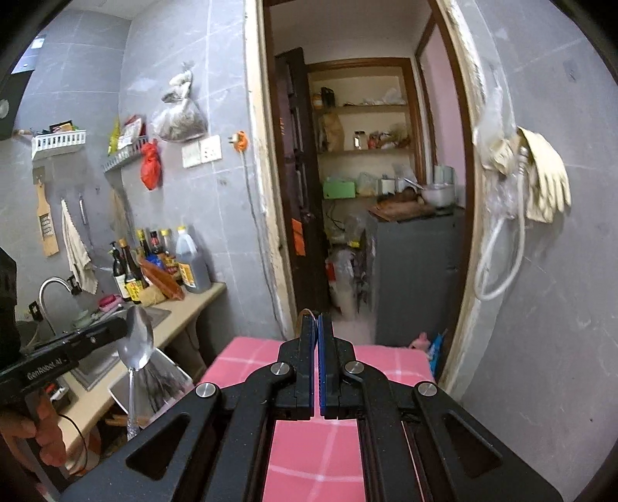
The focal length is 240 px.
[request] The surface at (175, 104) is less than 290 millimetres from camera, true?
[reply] no
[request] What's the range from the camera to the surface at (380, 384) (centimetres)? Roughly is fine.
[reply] Its depth is about 7 centimetres.
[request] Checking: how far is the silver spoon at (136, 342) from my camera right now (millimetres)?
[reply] Depth: 154 millimetres.
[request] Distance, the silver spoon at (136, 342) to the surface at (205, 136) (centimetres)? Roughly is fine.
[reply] roughly 75 centimetres
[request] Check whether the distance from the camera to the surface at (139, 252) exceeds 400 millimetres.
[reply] yes
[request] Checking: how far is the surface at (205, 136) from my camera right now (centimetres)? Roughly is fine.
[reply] The surface at (205, 136) sits about 68 centimetres away.
